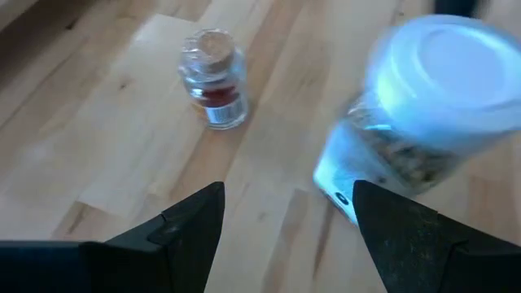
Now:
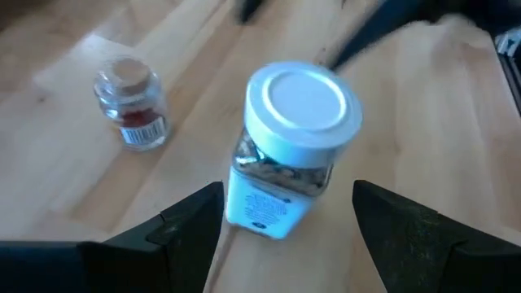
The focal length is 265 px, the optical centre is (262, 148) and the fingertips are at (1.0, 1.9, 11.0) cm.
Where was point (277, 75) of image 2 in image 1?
[426, 32]
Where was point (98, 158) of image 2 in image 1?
[185, 139]
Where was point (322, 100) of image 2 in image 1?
[487, 67]
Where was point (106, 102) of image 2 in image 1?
[192, 82]
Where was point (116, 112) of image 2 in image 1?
[200, 91]
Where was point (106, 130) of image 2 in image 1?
[188, 110]
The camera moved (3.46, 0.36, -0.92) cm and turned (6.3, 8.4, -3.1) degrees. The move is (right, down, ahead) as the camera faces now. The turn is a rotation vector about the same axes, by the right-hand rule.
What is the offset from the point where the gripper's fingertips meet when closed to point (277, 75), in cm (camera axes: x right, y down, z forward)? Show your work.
Same point in image 1: (426, 32)
Lens distortion: small
Corrected for the turn = (426, 32) rotated by (-6.3, -8.4, 3.1) degrees = (376, 79)
Shift in x = 376 - 277 = 99 px
Pixels from centre = 376 - 262 = 114 px
Depth = (focal length · move right - pixels from centre · move ahead) / shift = (265 · 3.46 - 114 · (-0.92)) / 99 = (916.9 - (-104.88)) / 99 = 1021.78 / 99 = 10.3 cm
Right of the camera = (x - centre x) · depth / focal length = (277 - 262) · 10.3 / 265 = 0.6 cm
Down from the camera = (y - centre y) · depth / focal length = (75 - 148) · 10.3 / 265 = -2.8 cm
Offset = (right, down, depth) - fingertips = (0.6, -2.8, 10.3) - (1.0, 1.9, 11.0) = (-0.4, -4.7, -0.7) cm
Between the fingers? no
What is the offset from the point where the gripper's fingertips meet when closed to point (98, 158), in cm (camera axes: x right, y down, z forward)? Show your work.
Same point in image 1: (185, 139)
Lens distortion: small
Corrected for the turn = (185, 139) rotated by (-6.3, -8.4, 3.1) degrees = (140, 163)
Shift in x = 140 - 98 = 42 px
Pixels from centre = 140 - 262 = -122 px
Depth = (focal length · move right - pixels from centre · move ahead) / shift = (265 · 3.46 - (-122) · (-0.92)) / 42 = (916.9 - 112.24) / 42 = 804.66 / 42 = 19.2 cm
Right of the camera = (x - centre x) · depth / focal length = (98 - 262) · 19.2 / 265 = -11.9 cm
Down from the camera = (y - centre y) · depth / focal length = (158 - 148) · 19.2 / 265 = 0.7 cm
Offset = (right, down, depth) - fingertips = (-11.9, 0.7, 19.2) - (1.0, 1.9, 11.0) = (-12.9, -1.2, 8.2) cm
Between the fingers? no
